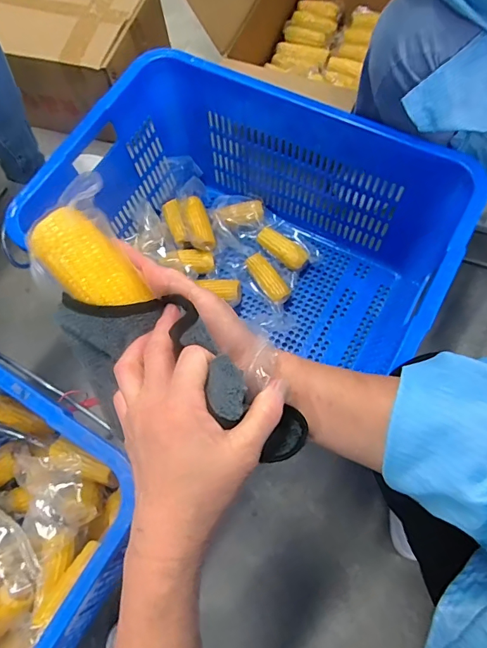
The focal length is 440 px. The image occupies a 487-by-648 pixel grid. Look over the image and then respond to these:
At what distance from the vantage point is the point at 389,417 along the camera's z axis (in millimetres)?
313

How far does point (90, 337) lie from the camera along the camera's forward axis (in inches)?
13.04

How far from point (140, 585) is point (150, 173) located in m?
0.798

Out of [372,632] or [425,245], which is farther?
[425,245]

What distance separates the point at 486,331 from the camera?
0.864m

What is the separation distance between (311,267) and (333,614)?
62.4 centimetres

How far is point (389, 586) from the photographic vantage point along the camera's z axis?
0.699 metres

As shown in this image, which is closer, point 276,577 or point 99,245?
point 99,245

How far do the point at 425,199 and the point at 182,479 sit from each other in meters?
0.636

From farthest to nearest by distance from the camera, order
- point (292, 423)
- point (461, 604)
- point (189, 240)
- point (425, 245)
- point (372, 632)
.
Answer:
point (189, 240)
point (425, 245)
point (372, 632)
point (461, 604)
point (292, 423)

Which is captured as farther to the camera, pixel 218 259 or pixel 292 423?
pixel 218 259

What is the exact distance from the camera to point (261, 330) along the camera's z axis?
2.905ft

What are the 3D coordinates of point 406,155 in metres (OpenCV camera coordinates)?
(0.244, -0.253, 0.670)

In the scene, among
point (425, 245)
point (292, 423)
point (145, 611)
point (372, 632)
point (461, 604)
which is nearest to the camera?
point (145, 611)

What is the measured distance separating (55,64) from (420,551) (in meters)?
1.073

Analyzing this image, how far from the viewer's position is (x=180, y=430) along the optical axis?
10.50 inches

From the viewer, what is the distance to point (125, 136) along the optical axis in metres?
0.785

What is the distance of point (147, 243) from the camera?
884 millimetres

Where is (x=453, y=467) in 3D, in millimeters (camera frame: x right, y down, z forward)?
(138, 94, 288)

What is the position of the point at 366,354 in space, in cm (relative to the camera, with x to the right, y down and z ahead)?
(22.1, 5.6, 79.4)

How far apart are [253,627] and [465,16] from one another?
0.886m

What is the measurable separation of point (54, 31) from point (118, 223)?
1.379 ft

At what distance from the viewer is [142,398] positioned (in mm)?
298
